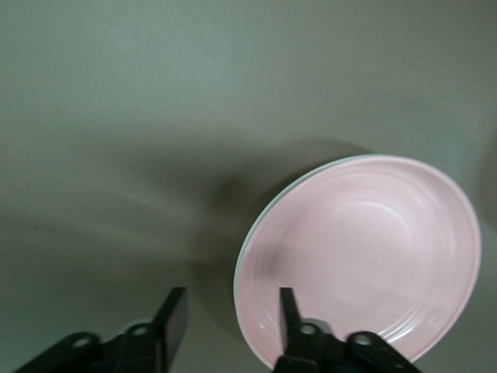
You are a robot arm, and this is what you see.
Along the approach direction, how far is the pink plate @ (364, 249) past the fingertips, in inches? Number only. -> 3.4
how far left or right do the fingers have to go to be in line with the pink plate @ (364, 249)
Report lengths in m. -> right: 0.105
